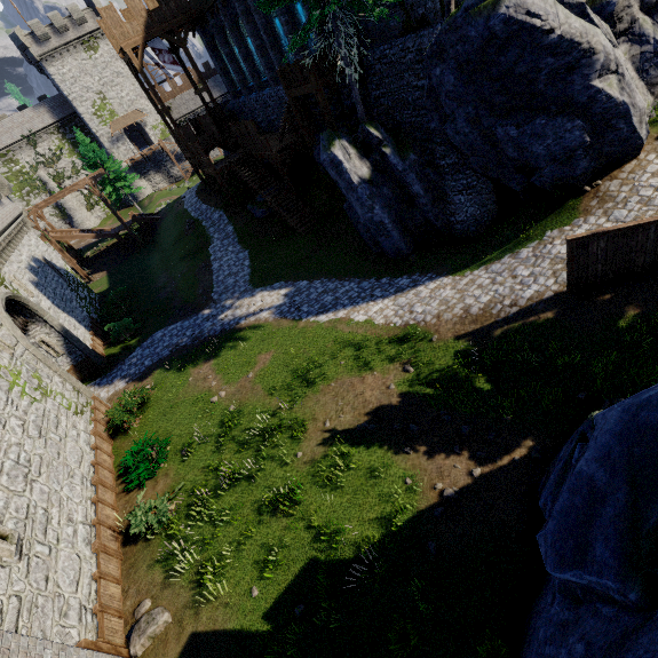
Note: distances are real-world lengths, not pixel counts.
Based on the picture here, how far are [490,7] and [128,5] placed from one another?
27.4m

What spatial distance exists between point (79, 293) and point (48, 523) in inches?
925

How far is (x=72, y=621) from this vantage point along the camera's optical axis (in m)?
9.48

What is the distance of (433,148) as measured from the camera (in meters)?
16.7

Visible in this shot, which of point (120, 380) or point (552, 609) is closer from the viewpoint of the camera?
point (552, 609)

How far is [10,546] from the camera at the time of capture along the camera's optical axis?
928cm

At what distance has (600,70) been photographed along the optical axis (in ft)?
34.7

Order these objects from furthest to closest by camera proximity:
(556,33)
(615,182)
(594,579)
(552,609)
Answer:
(615,182) > (556,33) > (552,609) > (594,579)

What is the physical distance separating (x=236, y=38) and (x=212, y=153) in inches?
1594

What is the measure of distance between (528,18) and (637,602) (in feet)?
44.0

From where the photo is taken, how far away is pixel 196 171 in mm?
34014

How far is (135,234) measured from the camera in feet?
127

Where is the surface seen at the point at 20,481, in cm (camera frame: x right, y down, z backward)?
(-910, 449, -1114)

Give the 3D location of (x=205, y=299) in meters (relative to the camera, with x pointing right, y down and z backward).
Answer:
(-8.00, -1.92, -23.96)

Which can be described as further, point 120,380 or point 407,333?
point 120,380

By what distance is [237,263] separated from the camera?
25.2m

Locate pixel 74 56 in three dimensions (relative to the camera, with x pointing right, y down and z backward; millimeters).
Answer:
(-34013, -36499, -49436)

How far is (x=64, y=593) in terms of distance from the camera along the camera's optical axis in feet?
32.3

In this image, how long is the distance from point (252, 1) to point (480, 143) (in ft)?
61.8

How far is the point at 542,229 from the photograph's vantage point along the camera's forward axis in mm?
13359

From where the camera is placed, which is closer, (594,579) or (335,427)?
(594,579)

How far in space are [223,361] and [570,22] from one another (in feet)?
58.4

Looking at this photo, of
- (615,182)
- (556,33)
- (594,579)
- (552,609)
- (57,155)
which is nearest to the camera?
(594,579)
